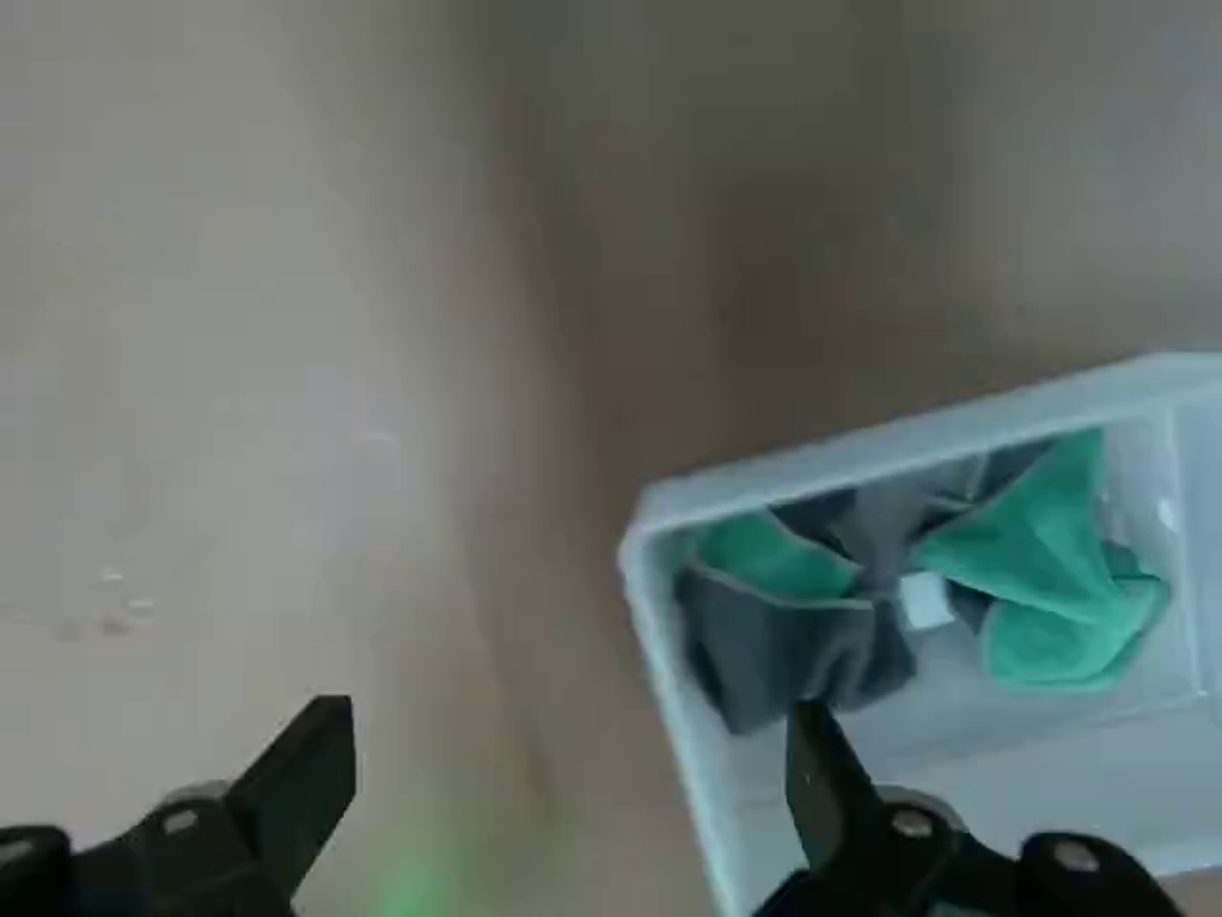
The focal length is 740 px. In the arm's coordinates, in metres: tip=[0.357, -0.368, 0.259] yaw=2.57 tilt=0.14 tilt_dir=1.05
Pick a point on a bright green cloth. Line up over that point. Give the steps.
Bright green cloth: pixel (1075, 606)
Going straight down, the gripper lands at: (603, 434)
Offset right in the image ≈ 0.238 m
Offset up in the image ≈ -0.075 m
Image right, in the arm's axes = (cos(yaw), sin(yaw)) = (cos(2.57), sin(2.57)) = (-0.841, 0.541)
Image up, in the arm's axes = (-sin(yaw), cos(yaw)) = (-0.541, -0.841)
Move = offset right · image right + offset up · image up = 0.238 · (-0.841, 0.541) + (-0.075) · (-0.541, -0.841) = (-0.160, 0.192) m
Goal = tip + move = (0.357, -0.368) + (-0.160, 0.192) = (0.197, -0.176) m
Distance to move = √((-0.160)² + 0.192²) = 0.250 m
Already lined up (within 0.02 m)? 0.250 ≥ 0.02, so no
